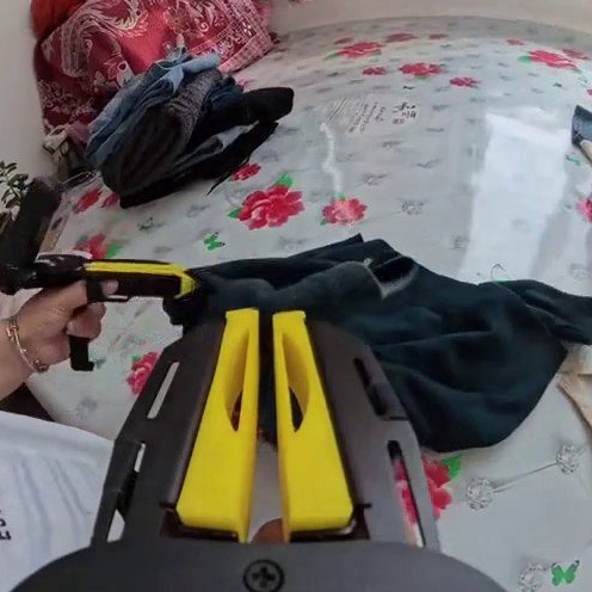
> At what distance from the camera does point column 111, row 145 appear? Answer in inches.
Roughly 34.5 inches
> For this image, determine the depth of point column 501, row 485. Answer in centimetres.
Roughly 38.5 centimetres
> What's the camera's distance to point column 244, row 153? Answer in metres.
Roughly 1.065 metres
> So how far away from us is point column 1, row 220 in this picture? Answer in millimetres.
Roughly 985 millimetres
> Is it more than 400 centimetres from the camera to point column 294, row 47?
No
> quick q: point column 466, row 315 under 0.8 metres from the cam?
Yes
